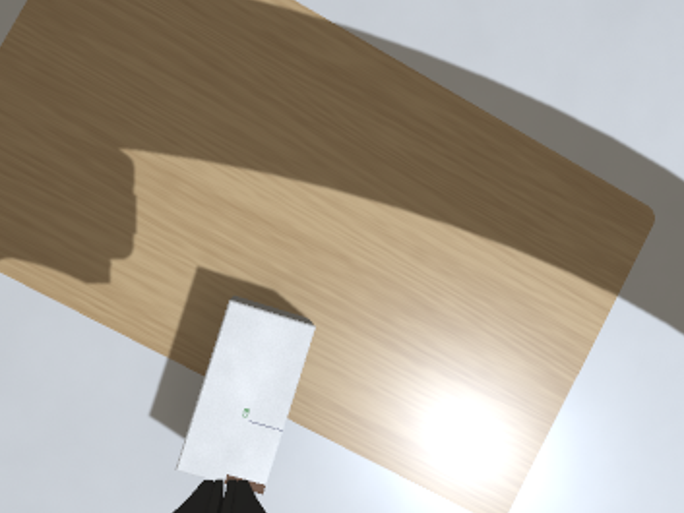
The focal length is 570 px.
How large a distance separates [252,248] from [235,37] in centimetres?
11.7

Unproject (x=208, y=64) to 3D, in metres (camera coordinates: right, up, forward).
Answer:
(-0.074, 0.105, 0.311)

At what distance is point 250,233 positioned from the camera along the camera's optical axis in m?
0.312

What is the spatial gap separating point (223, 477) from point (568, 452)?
20.2 cm

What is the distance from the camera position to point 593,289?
1.119 feet

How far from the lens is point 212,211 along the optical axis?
30.9 cm

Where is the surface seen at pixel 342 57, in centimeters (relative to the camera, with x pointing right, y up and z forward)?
(0.0, 11.2, 32.2)

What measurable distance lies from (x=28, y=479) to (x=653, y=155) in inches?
15.69

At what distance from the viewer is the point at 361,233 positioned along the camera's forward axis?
1.054ft

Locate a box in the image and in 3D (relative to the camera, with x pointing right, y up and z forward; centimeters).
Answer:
(247,393), at (-4.5, -6.5, 26.6)

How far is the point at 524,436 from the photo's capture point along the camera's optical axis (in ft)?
1.093

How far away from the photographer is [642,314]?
1.134 ft

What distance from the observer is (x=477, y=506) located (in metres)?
0.328

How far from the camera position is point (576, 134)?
1.121 feet
